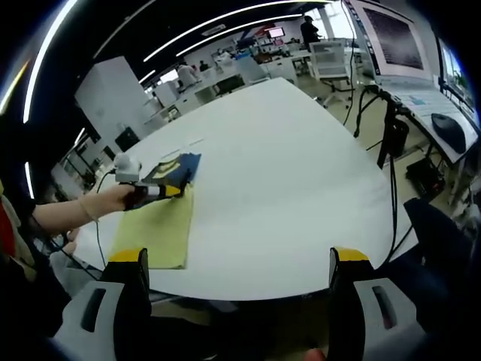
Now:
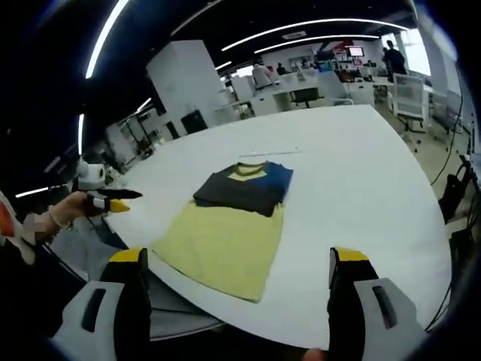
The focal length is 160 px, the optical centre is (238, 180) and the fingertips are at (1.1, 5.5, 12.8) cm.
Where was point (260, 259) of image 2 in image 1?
[179, 234]
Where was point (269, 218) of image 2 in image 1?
[182, 199]
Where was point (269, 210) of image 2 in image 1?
[181, 192]
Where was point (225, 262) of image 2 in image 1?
[155, 245]
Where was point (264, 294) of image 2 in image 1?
[188, 260]
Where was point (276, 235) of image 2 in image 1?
[188, 211]
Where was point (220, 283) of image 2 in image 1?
[155, 262]
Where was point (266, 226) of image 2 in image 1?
[180, 206]
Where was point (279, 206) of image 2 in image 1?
[189, 186]
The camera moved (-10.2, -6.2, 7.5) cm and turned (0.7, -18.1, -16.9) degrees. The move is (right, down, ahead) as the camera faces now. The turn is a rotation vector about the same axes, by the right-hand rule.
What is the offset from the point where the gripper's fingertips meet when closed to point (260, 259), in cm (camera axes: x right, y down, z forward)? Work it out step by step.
Same point in image 1: (179, 234)
Lens distortion: too large to triangulate
Estimated depth ≈ 29.4 cm
Right of the camera ≈ 4.5 cm
Down from the camera ≈ 16.2 cm
From the fingertips = (right, down, depth) − fingertips = (4.5, 16.2, 29.4) − (1.1, 5.5, 12.8) = (3.4, 10.7, 16.6) cm
Between the fingers? no
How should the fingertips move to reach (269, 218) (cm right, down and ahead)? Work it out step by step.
Same point in image 1: (182, 199)
Lens distortion: too large to triangulate
Estimated depth ≈ 37.4 cm
Right of the camera ≈ 7.6 cm
Down from the camera ≈ 9.3 cm
From the fingertips = (right, down, depth) − fingertips = (7.6, 9.3, 37.4) − (1.1, 5.5, 12.8) = (6.5, 3.8, 24.6) cm
Between the fingers? no
